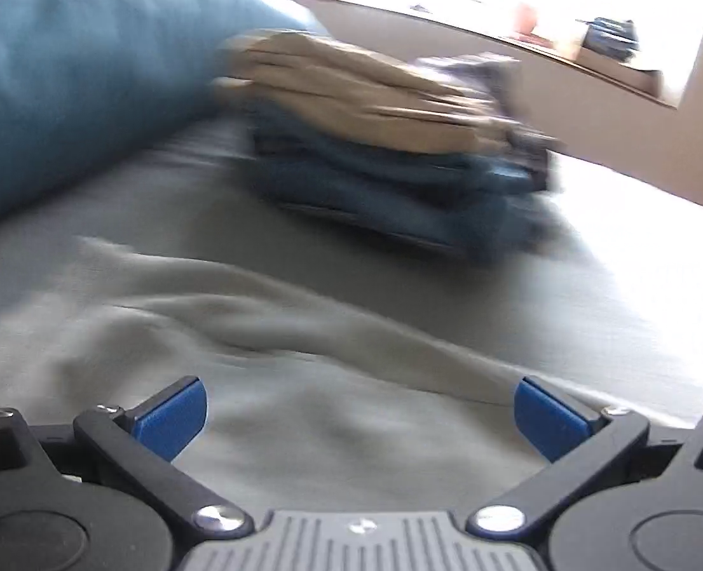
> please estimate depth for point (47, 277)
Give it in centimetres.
22.7 cm.
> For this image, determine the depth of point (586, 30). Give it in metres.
1.290 m.
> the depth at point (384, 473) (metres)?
0.191 m.
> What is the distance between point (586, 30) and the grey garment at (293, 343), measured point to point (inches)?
63.4 in.
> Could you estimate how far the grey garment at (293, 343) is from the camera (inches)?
8.9 in.
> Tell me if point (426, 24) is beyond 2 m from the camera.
Nope.
